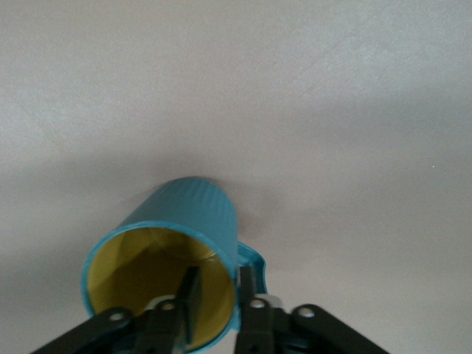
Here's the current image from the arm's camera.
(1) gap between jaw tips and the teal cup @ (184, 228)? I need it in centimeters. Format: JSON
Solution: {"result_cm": 4.2}
